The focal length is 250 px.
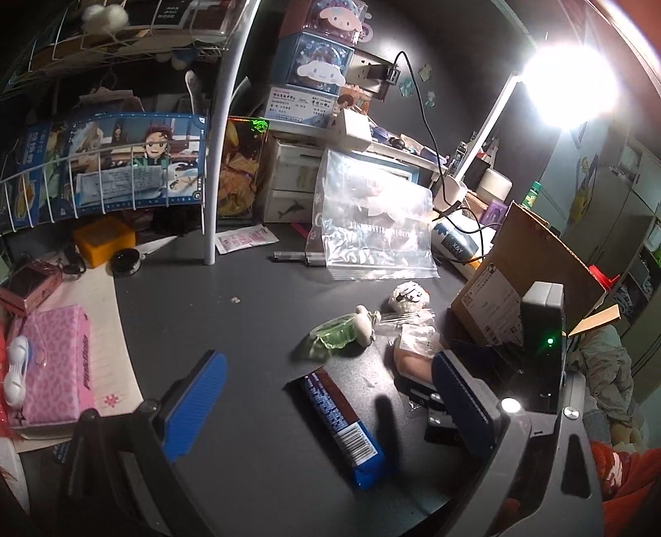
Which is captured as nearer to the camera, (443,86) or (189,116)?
(189,116)

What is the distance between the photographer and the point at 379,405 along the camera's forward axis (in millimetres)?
206

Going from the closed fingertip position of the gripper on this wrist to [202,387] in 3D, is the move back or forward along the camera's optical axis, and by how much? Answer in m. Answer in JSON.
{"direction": "back", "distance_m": 0.050}

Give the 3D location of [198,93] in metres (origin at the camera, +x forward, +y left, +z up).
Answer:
(0.246, 0.182, 0.257)

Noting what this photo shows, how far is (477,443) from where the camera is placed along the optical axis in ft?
0.198

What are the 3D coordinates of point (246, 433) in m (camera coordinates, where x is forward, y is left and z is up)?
(0.155, 0.062, -0.115)

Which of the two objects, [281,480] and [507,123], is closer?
[281,480]

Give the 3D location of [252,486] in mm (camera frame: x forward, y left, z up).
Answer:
(125, 54, -144)

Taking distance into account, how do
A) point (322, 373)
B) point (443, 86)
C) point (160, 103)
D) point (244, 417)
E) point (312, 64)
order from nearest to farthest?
point (244, 417)
point (322, 373)
point (312, 64)
point (160, 103)
point (443, 86)

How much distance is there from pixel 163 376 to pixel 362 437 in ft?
0.542

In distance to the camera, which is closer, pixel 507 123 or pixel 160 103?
pixel 160 103

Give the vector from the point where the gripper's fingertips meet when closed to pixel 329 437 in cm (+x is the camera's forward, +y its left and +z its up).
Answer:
(4.1, 0.0, -9.0)

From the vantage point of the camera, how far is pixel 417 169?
16.12 inches

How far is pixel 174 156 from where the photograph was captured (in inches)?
8.28

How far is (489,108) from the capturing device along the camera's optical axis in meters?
0.519

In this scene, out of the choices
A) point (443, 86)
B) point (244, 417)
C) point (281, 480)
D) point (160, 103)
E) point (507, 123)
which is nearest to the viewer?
point (281, 480)

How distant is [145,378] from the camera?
0.509 ft

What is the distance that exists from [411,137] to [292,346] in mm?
575

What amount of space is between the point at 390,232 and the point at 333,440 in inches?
11.73

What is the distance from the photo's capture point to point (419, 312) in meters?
0.288

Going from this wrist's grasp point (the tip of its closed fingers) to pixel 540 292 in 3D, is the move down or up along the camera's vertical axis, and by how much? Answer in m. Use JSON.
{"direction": "up", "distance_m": 0.026}

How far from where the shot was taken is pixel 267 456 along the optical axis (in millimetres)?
147

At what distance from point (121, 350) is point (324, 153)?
0.321 meters

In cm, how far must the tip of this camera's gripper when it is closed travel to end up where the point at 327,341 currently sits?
10.4

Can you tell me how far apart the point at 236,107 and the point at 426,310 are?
0.375 meters

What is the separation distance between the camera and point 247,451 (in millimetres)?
145

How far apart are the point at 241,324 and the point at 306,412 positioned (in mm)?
102
